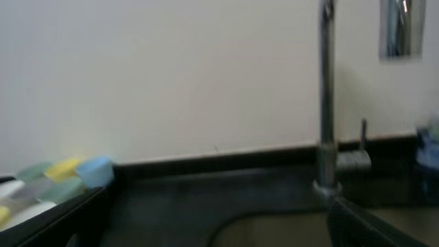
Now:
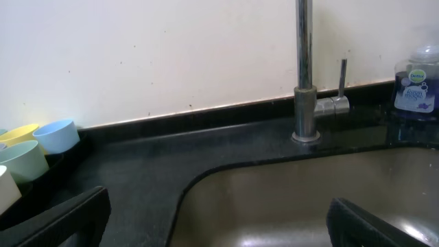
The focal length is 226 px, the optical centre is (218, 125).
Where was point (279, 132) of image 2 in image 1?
[301, 180]
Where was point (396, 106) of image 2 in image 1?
[418, 161]
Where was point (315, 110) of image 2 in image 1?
[337, 164]
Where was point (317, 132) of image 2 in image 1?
[338, 184]
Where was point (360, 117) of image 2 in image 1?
[382, 169]
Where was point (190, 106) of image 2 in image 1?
[215, 148]
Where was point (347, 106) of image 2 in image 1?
[368, 162]
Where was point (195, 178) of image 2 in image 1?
[222, 224]
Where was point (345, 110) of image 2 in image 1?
[366, 166]
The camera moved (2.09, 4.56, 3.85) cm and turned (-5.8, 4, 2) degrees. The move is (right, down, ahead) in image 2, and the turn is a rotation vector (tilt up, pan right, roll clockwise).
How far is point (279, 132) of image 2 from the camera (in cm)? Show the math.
Same point in image 1: (301, 180)
Lens distortion: small
Without the rotation = (301, 180) rotated by (5.8, -4, -2) degrees = (284, 153)
Disparity in y = 153 - 132 = 21 px
Pixels from centre = 153 - 125 = 28 px
Depth = (focal length · move down - pixels from centre · move ahead) / disparity = (226 · 4.56 - 28 · 3.85) / 21 = (1030.56 - 107.8) / 21 = 922.76 / 21 = 43.9 cm
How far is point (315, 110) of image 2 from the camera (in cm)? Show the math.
Same point in image 1: (337, 164)
Lens distortion: small
Without the rotation = (337, 164) rotated by (5.8, -4, -2) degrees = (317, 136)
Disparity in y = 136 - 110 = 26 px
Pixels from centre = 136 - 125 = 11 px
Depth = (focal length · move down - pixels from centre · move ahead) / disparity = (226 · 4.56 - 11 · 3.85) / 26 = (1030.56 - 42.35) / 26 = 988.21 / 26 = 38.0 cm
